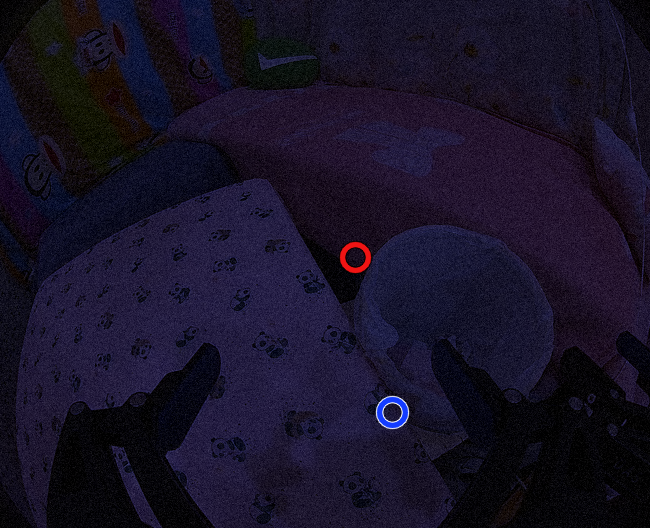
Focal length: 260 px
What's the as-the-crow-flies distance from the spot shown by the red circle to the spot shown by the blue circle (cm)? 35.3 centimetres
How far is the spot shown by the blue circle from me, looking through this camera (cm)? 19.6 centimetres
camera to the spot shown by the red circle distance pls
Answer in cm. 51.8 centimetres
